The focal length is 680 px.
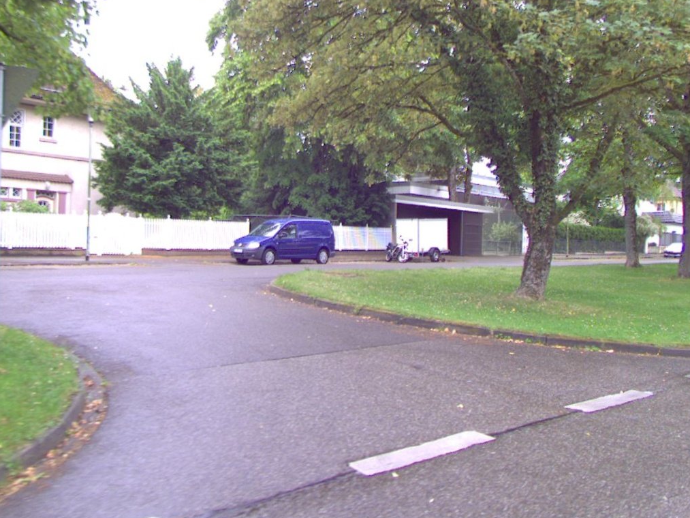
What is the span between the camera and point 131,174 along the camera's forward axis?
28.1 metres

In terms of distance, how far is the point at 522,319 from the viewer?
38.3ft

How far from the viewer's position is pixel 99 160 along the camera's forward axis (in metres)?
30.1

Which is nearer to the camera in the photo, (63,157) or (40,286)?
(40,286)

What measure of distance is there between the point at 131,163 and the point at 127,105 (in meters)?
3.65

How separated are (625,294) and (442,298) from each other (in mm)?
6164

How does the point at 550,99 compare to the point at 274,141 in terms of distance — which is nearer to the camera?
the point at 550,99

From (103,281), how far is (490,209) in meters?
36.5

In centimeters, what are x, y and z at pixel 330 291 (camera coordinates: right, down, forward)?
(-33, 62, 1370)

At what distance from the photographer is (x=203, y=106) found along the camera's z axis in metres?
29.5

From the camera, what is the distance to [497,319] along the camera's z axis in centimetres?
1137

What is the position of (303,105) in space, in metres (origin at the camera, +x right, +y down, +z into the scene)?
(-1.08, -3.73, 17.08)

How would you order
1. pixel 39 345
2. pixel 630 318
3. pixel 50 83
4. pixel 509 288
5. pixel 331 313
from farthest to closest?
pixel 509 288, pixel 630 318, pixel 331 313, pixel 50 83, pixel 39 345

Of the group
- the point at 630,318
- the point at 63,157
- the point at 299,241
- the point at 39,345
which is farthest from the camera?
the point at 63,157

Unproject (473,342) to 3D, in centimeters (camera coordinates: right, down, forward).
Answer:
(181, 115, 999)

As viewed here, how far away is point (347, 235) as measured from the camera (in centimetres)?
3646

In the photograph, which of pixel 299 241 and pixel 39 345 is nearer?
pixel 39 345

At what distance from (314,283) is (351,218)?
72.1 feet

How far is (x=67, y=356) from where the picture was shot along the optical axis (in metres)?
6.68

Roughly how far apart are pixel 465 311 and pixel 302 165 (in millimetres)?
25054

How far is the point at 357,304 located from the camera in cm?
1251

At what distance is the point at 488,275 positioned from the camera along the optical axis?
20.8 metres

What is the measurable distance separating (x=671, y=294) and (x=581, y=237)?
136 ft
